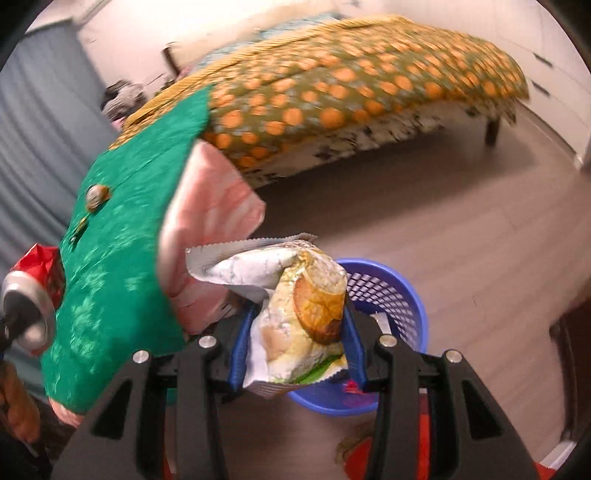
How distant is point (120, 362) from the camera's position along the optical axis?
0.494 feet

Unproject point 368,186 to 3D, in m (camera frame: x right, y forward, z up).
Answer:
(0.249, 0.731, 0.199)

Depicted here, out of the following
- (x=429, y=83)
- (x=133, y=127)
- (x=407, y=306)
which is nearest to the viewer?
(x=407, y=306)

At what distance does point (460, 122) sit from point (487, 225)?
1.209ft

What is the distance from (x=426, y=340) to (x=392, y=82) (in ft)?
1.747

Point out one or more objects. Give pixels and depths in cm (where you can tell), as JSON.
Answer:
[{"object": "orange can", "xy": [96, 196]}, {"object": "small green wrapper", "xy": [80, 226]}, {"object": "crumpled snack wrapper", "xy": [296, 311], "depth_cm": 8.5}, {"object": "orange-patterned spread", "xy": [333, 85], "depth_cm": 41.8}, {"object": "blue mesh waste basket", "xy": [392, 300]}, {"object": "pink sheet", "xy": [211, 237], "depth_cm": 31.2}]

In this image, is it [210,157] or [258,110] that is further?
[258,110]

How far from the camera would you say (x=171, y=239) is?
0.697ft

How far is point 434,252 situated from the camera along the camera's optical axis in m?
0.547

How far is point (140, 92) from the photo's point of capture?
5.211ft

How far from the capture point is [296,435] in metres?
0.421

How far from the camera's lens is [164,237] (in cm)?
20.9

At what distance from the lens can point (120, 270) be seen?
0.203 m

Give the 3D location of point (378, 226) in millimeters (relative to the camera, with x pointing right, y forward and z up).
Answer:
(247, 646, 53)

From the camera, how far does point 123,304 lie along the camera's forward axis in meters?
0.176

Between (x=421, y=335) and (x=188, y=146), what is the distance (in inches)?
18.13

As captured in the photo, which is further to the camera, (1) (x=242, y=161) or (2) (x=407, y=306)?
(1) (x=242, y=161)

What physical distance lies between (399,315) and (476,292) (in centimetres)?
29.4
